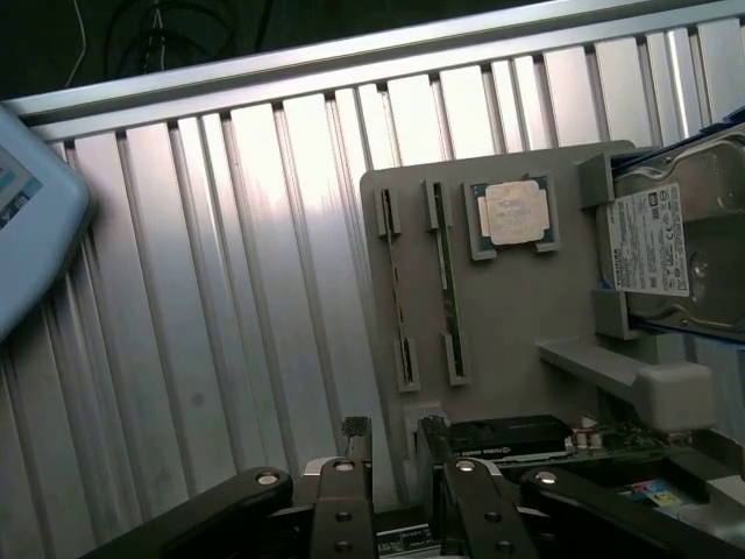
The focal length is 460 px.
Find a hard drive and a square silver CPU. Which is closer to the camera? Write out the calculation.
Hard drive: at (675, 250), depth ≈ 24.9 cm
Square silver CPU: at (512, 216), depth ≈ 32.4 cm
Depths: 24.9 < 32.4
Closer to the camera: hard drive
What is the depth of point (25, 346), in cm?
34.5
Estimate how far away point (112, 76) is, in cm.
118.5
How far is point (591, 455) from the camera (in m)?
0.268
